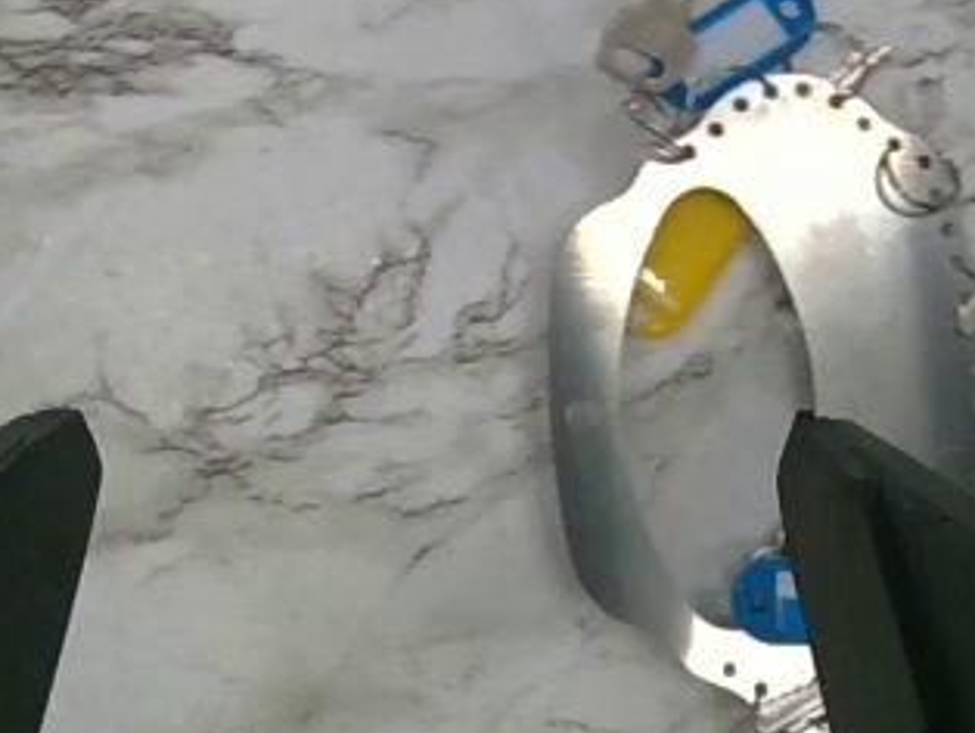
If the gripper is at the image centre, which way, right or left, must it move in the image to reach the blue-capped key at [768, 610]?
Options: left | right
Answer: right
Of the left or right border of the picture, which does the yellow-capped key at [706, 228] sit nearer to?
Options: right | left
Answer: right
